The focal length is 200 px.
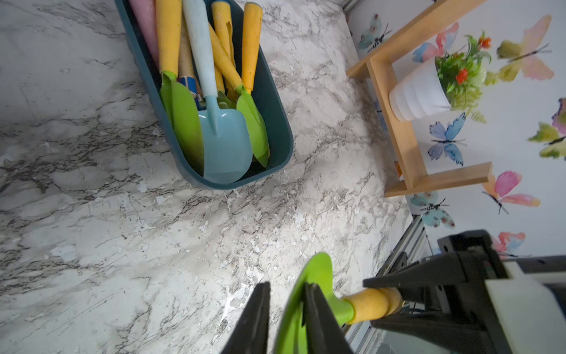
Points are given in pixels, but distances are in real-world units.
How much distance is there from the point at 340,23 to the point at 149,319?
0.804 metres

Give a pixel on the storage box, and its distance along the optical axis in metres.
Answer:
[276, 128], 0.315 metres

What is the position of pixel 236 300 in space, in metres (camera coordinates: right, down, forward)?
(-0.068, 0.153, 0.272)

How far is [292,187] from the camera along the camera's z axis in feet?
1.226

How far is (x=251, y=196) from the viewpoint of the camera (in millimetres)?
316

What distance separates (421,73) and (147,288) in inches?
25.98

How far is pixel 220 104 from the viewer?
0.859 ft

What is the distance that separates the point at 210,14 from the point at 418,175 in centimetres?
61.6

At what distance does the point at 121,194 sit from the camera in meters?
0.217

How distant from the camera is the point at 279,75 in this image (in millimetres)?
411

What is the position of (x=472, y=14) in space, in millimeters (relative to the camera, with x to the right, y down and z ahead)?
(482, -403, 511)

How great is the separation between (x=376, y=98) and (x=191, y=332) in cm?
75.9

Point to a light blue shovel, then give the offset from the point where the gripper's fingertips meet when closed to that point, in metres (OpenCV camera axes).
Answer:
(227, 143), offset (-0.073, -0.094, 0.154)

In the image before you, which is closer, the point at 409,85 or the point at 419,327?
the point at 419,327

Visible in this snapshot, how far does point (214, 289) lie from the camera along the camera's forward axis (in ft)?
0.845

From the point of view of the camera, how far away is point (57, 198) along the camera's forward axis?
7.40 inches

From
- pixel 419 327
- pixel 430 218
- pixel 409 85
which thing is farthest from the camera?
pixel 430 218

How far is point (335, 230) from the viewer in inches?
16.75

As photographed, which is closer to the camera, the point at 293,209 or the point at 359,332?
the point at 293,209
